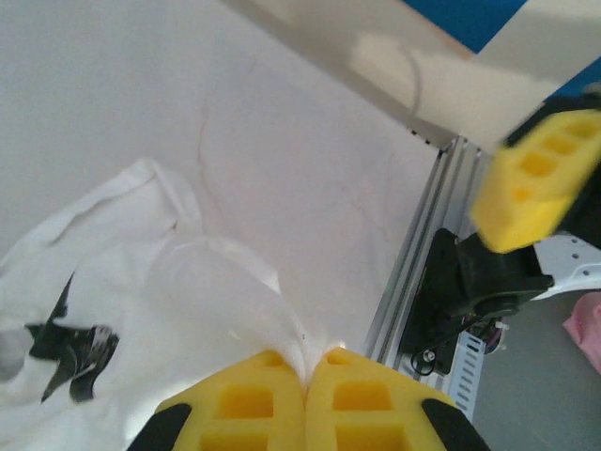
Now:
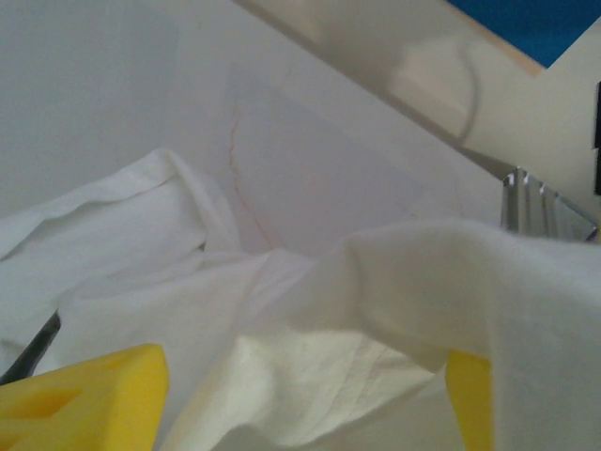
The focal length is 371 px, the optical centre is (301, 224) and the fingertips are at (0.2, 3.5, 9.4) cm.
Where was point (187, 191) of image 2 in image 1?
[162, 187]
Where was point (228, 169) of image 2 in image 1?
[196, 163]
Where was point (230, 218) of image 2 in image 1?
[193, 205]
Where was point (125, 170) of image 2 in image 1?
[123, 172]
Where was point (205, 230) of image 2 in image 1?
[176, 214]
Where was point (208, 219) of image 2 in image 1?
[176, 208]
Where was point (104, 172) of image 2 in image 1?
[109, 174]
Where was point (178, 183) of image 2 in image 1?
[157, 181]
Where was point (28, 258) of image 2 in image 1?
[69, 240]
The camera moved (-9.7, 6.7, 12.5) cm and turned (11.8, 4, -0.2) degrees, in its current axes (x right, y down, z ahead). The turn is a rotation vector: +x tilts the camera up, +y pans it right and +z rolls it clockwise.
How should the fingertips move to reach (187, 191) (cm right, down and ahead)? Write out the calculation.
In image 1: (162, 187)
Lens distortion: small
With the camera's turn undone = (162, 187) rotated by (-11.8, -4, 0.2) degrees = (131, 263)
Parallax in y = 263 - 191 = 72 px
Pixels from centre = 263 - 224 = 39 px
Depth = (focal length * move down - pixels from centre * move ahead) / parallax = (371 * 6.7 - 39 * 12.5) / 72 = (2485.7 - 487.5) / 72 = 1998.2 / 72 = 27.8 cm
Right of the camera = (x - centre x) * depth / focal length = (187 - 301) * 27.8 / 371 = -8.5 cm
Down from the camera = (y - centre y) * depth / focal length = (191 - 224) * 27.8 / 371 = -2.5 cm
From the fingertips = (right, down, depth) - fingertips = (-8.5, -2.5, 27.8) - (0.2, 3.5, 9.4) = (-8.7, -6.0, 18.4) cm
Between the fingers? no
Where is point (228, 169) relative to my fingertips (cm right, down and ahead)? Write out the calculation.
In image 1: (196, 163)
Lens distortion: small
With the camera's turn undone = (196, 163) rotated by (-11.8, -4, 0.2) degrees = (169, 239)
Parallax in y = 239 - 169 = 70 px
Pixels from centre = 239 - 224 = 15 px
Depth = (focal length * move down - pixels from centre * move ahead) / parallax = (371 * 6.7 - 15 * 12.5) / 70 = (2485.7 - 187.5) / 70 = 2298.2 / 70 = 32.8 cm
Right of the camera = (x - centre x) * depth / focal length = (228 - 301) * 32.8 / 371 = -6.5 cm
Down from the camera = (y - centre y) * depth / focal length = (169 - 224) * 32.8 / 371 = -4.9 cm
From the fingertips = (right, down, depth) - fingertips = (-6.5, -4.9, 32.8) - (0.2, 3.5, 9.4) = (-6.7, -8.4, 23.4) cm
Between the fingers? no
